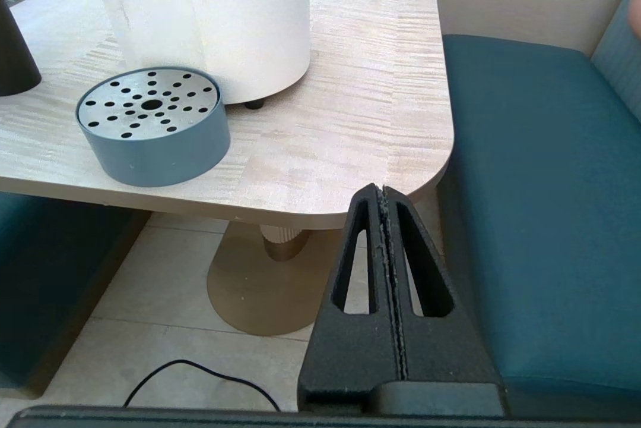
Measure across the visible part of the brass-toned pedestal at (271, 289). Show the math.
Real size ≈ 26.9 cm
Endpoints: (268, 336), (275, 243)
Apparent size = √((275 - 268)² + (336 - 243)²) = 93 px
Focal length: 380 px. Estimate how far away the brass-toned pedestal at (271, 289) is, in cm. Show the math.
Depth = focal length × real size / apparent size = 380 × 26.9 / 93 = 109.9 cm
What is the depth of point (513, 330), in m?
0.59
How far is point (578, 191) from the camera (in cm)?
80.4
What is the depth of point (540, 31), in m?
1.29
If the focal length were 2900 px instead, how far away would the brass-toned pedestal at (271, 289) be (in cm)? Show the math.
Depth = focal length × real size / apparent size = 2900 × 26.9 / 93 = 838.8 cm
